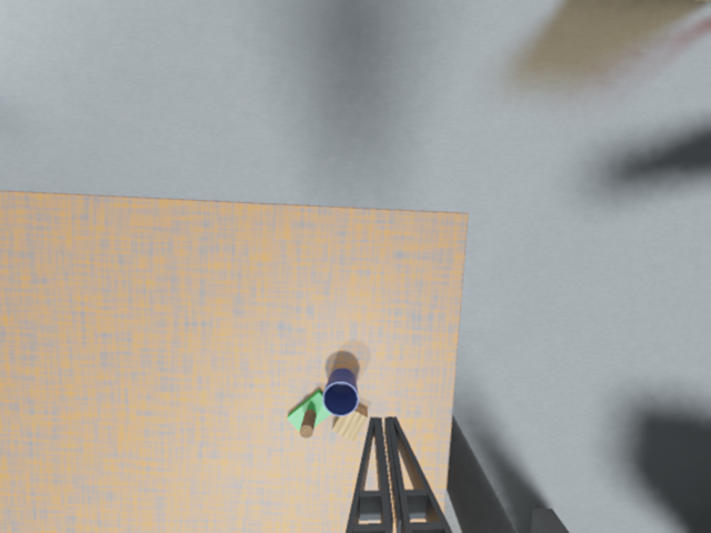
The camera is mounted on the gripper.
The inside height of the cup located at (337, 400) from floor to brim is 2 inches.
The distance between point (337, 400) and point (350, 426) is 2 inches.
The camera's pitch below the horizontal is 85 degrees.
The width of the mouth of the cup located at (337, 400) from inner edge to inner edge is 2 inches.
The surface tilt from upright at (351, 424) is 90 degrees.
